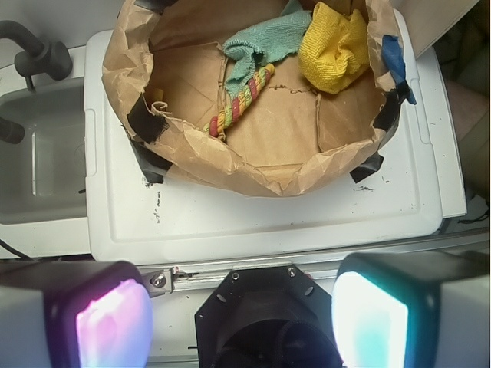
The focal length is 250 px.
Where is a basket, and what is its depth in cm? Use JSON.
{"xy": [231, 165], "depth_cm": 17.1}
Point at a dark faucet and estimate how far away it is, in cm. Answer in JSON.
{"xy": [34, 53], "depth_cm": 27.8}
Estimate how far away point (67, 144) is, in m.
0.317
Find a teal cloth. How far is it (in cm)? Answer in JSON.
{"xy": [256, 42], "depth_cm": 28.5}
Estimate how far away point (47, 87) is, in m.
0.319
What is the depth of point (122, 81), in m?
0.186
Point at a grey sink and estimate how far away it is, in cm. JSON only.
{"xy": [39, 154], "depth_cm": 31.9}
